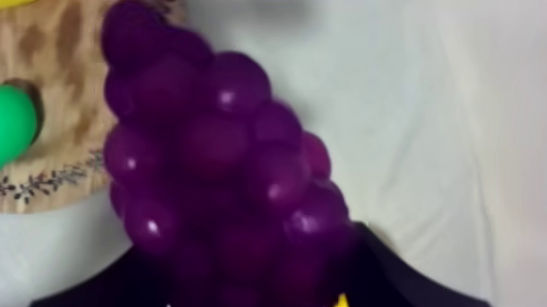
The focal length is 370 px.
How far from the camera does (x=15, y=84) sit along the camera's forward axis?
26.4 centimetres

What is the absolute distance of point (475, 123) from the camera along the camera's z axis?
388mm

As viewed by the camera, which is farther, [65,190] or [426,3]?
[426,3]

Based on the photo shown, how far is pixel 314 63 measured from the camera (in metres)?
0.336

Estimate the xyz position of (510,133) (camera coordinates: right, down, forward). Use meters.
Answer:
(0.270, -0.022, 0.358)

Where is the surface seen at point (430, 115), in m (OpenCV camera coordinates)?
(0.172, -0.042, 0.378)

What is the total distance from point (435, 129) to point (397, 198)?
3.45 inches

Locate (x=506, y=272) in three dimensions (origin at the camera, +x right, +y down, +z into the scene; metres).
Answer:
(0.334, 0.171, 0.432)

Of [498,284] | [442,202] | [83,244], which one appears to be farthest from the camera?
[498,284]

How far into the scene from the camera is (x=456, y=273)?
1.394ft

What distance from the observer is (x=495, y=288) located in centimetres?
45.0

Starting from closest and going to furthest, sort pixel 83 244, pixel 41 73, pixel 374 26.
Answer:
pixel 41 73 < pixel 83 244 < pixel 374 26

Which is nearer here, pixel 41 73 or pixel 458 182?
pixel 41 73

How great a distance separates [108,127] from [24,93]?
80mm

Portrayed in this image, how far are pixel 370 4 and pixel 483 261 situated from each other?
0.371 metres

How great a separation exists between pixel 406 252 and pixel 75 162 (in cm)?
35.8

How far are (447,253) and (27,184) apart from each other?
1.543 ft

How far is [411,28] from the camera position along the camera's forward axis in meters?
0.357

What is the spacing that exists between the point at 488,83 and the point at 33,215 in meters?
0.485

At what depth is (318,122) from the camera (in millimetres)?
345

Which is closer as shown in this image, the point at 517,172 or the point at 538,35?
the point at 538,35

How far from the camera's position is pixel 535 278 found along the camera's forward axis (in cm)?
39.9

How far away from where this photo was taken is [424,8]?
358 mm
